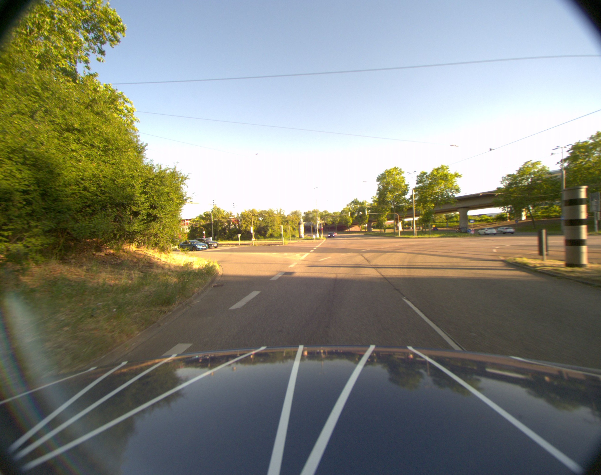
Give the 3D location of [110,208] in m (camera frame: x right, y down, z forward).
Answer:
(-5.85, -0.97, 6.47)

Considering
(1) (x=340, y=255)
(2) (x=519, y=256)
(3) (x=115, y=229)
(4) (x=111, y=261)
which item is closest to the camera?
(3) (x=115, y=229)

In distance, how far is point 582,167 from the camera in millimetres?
38755

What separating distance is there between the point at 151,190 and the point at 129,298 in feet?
14.8

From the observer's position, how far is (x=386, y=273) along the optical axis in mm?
8105

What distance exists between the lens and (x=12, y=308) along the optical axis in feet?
12.2

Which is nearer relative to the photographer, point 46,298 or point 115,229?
point 46,298

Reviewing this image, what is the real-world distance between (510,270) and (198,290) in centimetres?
1049

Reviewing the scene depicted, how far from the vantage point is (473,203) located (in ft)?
251

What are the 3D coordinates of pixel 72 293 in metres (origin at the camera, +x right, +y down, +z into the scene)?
(-5.17, 1.21, 4.77)

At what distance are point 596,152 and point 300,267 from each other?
61113 millimetres

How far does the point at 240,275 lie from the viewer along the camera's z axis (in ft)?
31.3

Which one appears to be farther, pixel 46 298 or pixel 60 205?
pixel 60 205

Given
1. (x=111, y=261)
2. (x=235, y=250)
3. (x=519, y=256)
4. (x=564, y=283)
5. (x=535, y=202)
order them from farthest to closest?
(x=535, y=202)
(x=235, y=250)
(x=519, y=256)
(x=111, y=261)
(x=564, y=283)

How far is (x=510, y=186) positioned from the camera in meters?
52.4

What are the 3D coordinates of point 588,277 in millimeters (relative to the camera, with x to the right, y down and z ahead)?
(7297, 971, 5378)

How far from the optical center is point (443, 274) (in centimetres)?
717

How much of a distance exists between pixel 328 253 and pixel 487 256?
9.43m

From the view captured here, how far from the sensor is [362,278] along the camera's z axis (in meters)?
7.43

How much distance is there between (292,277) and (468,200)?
3695 inches

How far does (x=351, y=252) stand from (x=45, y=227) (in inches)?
599

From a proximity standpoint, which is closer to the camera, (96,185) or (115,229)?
(96,185)

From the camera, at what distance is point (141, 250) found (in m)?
12.3
